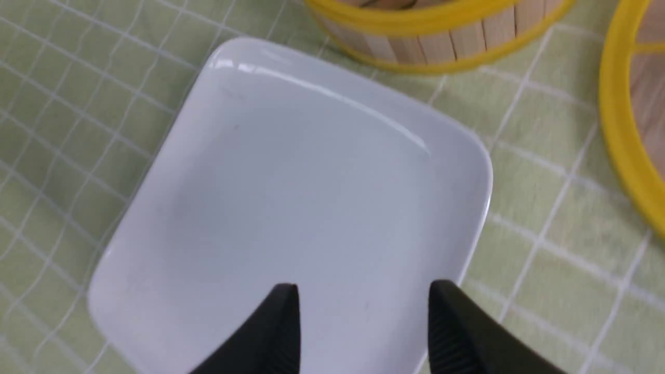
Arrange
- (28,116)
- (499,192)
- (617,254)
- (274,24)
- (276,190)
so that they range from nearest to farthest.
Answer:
(617,254), (499,192), (276,190), (274,24), (28,116)

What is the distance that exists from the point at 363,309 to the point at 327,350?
0.119 feet

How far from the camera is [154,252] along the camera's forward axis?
368 mm

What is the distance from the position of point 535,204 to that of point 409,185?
77 millimetres

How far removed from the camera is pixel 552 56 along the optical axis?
0.30 m

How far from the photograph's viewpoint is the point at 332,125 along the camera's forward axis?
1.095ft

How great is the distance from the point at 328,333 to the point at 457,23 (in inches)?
8.08

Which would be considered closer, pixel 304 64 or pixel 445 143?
pixel 445 143

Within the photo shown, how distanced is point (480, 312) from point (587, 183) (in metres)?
0.22

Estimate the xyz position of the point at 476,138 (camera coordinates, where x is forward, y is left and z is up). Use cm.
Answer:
(27.8, -7.9, 3.4)

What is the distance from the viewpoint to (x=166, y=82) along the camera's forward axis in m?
0.41

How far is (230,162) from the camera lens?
1.182ft

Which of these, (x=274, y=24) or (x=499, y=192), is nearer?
(x=499, y=192)

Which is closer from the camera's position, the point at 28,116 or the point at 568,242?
the point at 568,242

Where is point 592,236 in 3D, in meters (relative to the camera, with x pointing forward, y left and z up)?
(0.271, -0.143, -0.023)

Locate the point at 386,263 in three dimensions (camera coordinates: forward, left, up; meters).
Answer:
(0.303, -0.028, -0.044)

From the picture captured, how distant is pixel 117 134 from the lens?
416 millimetres

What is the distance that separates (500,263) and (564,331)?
0.164 feet

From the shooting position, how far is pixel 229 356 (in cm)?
8.2

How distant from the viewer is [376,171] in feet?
1.04

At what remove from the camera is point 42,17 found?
48.8 cm

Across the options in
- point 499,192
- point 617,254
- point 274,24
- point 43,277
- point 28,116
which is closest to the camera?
point 617,254

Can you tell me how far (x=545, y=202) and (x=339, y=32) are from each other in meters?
0.17
